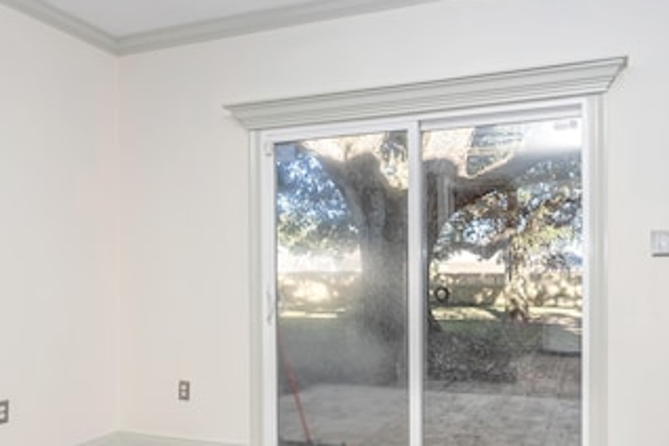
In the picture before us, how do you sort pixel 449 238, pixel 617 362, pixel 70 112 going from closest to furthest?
1. pixel 617 362
2. pixel 449 238
3. pixel 70 112

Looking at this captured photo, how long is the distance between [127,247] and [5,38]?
1295 mm

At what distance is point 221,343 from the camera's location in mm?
3581

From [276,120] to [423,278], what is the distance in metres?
1.27

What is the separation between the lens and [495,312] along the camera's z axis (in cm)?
288

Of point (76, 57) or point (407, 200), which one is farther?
point (76, 57)

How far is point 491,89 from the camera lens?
2936 mm

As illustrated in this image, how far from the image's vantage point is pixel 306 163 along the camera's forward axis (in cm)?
351

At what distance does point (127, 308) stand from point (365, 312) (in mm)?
1688

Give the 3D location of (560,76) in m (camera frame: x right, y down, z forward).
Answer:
(1.10, -0.69, 2.78)

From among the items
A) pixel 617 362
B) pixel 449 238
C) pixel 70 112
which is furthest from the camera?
pixel 70 112

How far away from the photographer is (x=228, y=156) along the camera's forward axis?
12.1ft

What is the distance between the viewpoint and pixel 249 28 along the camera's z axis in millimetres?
3690

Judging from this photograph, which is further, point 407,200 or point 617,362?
point 407,200

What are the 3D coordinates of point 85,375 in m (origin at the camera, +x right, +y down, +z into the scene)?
(-1.53, 0.97, 3.69)

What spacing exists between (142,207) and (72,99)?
73 centimetres

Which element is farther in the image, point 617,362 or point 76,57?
point 76,57

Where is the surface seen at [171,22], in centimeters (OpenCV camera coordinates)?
(-95, -118, 386)

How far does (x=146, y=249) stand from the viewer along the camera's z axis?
154 inches

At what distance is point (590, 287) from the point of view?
2.67 metres

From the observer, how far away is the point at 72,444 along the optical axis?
3.54 m

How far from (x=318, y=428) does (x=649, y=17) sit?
2764mm

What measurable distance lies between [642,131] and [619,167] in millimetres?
189
